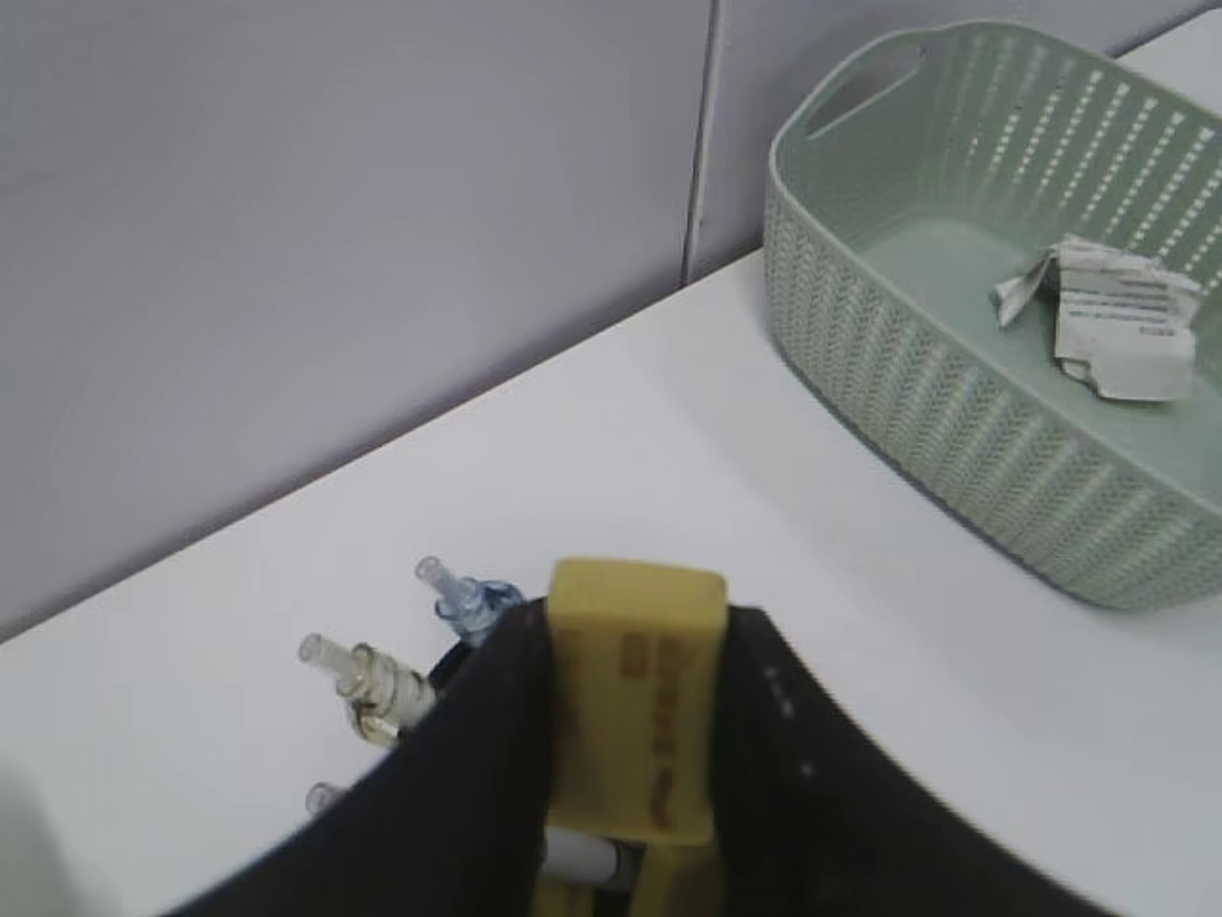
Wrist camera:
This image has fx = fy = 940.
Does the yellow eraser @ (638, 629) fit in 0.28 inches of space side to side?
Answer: No.
